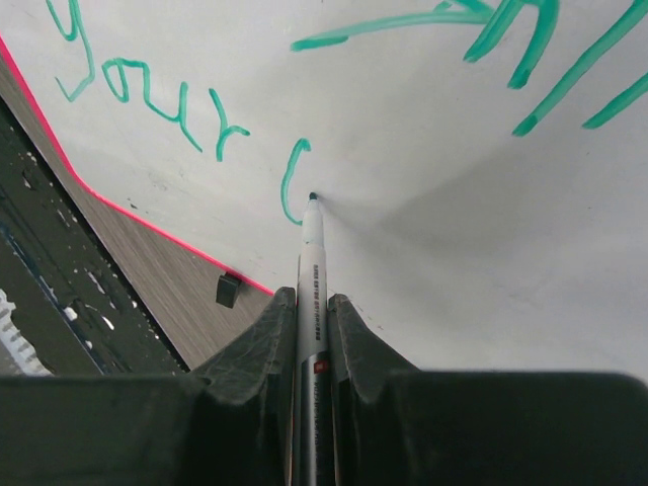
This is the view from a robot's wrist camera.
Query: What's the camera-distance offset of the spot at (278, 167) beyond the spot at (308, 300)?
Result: 4.9 cm
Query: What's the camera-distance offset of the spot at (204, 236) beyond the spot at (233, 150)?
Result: 8.9 cm
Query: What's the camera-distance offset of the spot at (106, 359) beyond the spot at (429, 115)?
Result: 22.5 cm
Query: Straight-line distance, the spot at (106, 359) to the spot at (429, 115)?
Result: 33.5 cm
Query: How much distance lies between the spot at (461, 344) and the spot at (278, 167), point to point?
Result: 13.4 cm
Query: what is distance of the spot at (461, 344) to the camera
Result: 23.1 cm
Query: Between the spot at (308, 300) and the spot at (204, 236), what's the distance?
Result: 16.2 cm
